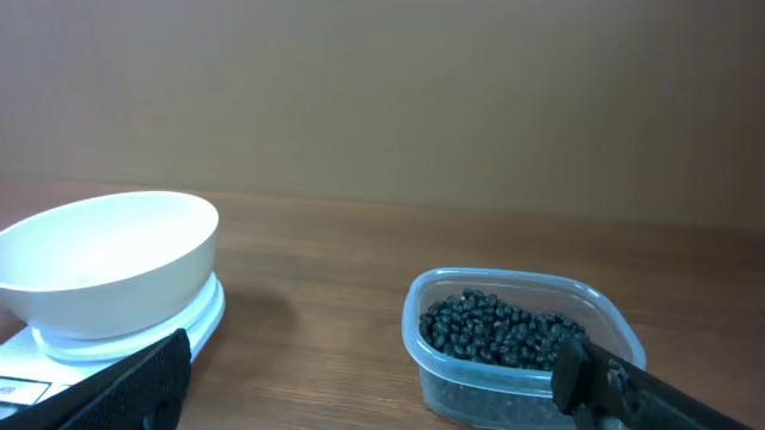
Q1. If you cut the picture in two and binned the half without the white bowl at (108, 258), which half, right or left, did you bin?
A1. right

Q2. Suppose a robot must pull the white scale at (49, 362), not push it, so it ends up further off-centre in the image. Which side of the white scale at (49, 362) should the gripper hold, left or right?
A2. left

Q3. Is it true that the white bowl at (108, 258) is anywhere but the left half of the image?
A3. no

